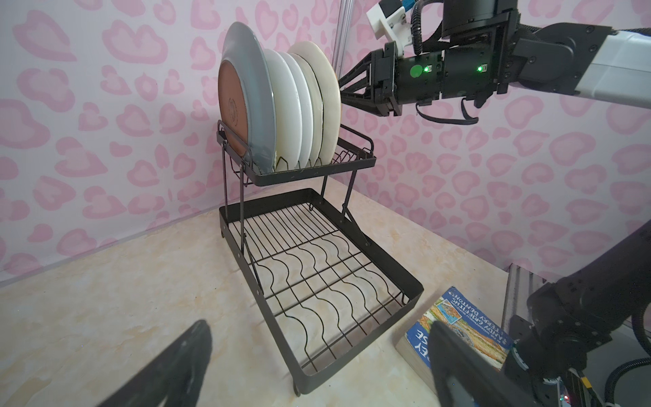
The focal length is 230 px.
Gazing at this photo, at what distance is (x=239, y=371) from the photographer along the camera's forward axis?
0.35 meters

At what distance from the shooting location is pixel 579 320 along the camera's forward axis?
0.32 m

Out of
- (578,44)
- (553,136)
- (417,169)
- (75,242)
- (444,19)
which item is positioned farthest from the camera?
(417,169)

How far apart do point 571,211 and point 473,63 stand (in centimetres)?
55.7

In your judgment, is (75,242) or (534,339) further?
(75,242)

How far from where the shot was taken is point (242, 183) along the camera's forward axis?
373 millimetres

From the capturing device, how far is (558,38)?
227mm

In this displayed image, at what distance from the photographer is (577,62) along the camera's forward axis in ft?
0.74

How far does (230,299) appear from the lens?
440 millimetres

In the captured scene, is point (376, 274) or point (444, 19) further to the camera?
point (376, 274)

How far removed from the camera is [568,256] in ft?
1.92

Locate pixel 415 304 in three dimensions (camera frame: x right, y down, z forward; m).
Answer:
(0.195, 0.187, 0.450)

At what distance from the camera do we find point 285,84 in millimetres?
317

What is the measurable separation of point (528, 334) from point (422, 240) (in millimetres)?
314

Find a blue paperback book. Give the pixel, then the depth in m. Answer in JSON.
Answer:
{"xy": [461, 324], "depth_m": 0.437}

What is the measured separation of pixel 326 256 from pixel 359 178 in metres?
0.47

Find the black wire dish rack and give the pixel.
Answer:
(317, 268)

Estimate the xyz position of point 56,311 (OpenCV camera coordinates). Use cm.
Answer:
(-43.3, 16.9, 37.8)

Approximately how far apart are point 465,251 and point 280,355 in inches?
23.41
